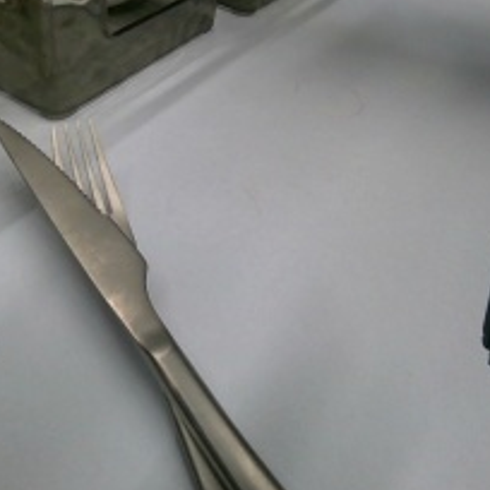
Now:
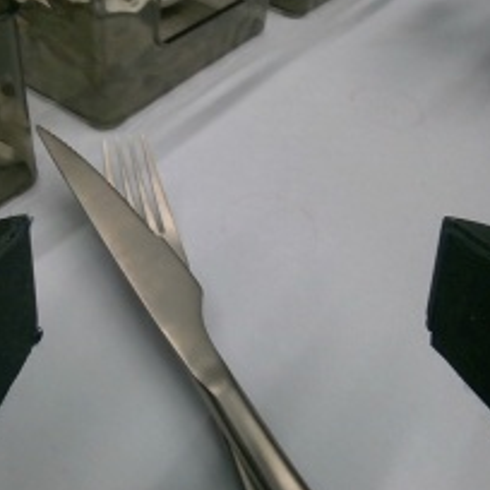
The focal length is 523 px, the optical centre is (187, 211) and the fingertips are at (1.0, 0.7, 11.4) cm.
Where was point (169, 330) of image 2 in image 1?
[114, 301]
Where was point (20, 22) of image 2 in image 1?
out of view
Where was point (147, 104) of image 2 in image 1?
[98, 95]
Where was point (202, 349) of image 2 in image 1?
[144, 317]
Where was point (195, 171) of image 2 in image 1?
[144, 157]
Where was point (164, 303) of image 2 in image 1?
[109, 277]
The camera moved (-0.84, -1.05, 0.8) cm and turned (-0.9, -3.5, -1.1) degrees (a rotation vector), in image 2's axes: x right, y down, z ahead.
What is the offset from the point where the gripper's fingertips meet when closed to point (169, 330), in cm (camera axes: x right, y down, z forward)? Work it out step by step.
Same point in image 1: (114, 301)
Lens distortion: small
Corrected for the turn = (114, 301) rotated by (0.9, 3.5, 1.1) degrees = (145, 291)
Disparity in y = 291 - 330 = -39 px
Pixels from centre = 291 - 211 = 80 px
Depth = (focal length × move down - pixels from centre × move ahead) / disparity = (523 × (-1.05) - 80 × 0.8) / (-39) = (-549.15 - 64) / (-39) = -613.15 / (-39) = 15.7 cm
Right of the camera = (x - centre x) × depth / focal length = (169 - 187) × 15.7 / 523 = -0.5 cm
Down from the camera = (y - centre y) × depth / focal length = (330 - 211) × 15.7 / 523 = 3.6 cm
Offset = (right, down, depth) - fingertips = (-0.5, 3.6, 15.7) - (1.0, 0.7, 11.4) = (-1.5, 2.9, 4.3) cm
Would closing now pinch that exact spot? no
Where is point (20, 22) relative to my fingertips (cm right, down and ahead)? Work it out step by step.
Same point in image 1: out of view, so can't triangulate
Estimated depth ≈ 24.2 cm
Right of the camera = (x - centre x) × depth / focal length = (20 - 187) × 24.2 / 523 = -7.7 cm
Down from the camera = (y - centre y) × depth / focal length = (22 - 211) × 24.2 / 523 = -8.7 cm
Offset = (right, down, depth) - fingertips = (-7.7, -8.7, 24.2) - (1.0, 0.7, 11.4) = (-8.7, -9.4, 12.8) cm
Would closing now pinch that exact spot? no
